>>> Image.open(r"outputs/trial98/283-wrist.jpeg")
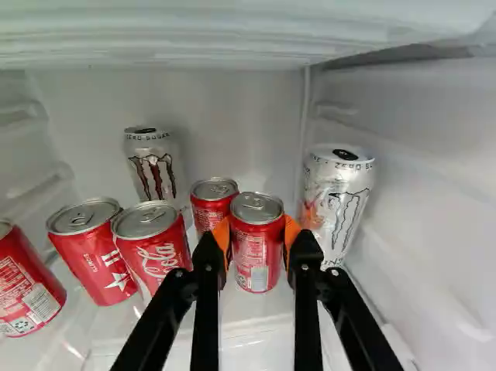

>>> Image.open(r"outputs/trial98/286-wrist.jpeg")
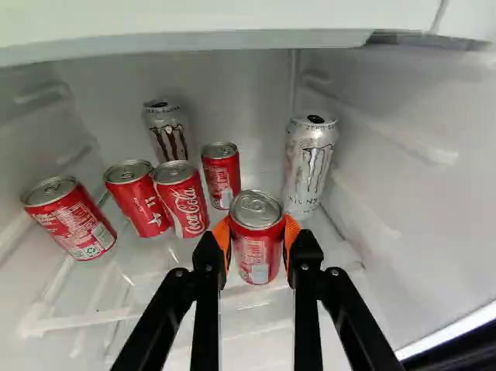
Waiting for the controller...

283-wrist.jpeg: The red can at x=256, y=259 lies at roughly 18.0 cm from the camera.
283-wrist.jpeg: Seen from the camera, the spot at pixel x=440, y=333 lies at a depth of 13.3 cm.
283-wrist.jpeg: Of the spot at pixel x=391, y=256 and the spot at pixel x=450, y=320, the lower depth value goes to the spot at pixel x=450, y=320.
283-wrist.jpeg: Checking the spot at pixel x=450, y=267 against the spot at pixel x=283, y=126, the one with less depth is the spot at pixel x=450, y=267.
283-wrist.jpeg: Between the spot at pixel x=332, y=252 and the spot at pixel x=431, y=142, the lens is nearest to the spot at pixel x=431, y=142.
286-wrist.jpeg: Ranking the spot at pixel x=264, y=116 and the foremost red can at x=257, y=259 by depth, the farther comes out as the spot at pixel x=264, y=116.
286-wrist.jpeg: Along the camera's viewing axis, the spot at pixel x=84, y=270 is 25.3 cm out.
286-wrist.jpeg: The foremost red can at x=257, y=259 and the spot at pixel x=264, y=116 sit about 30.0 cm from each other.
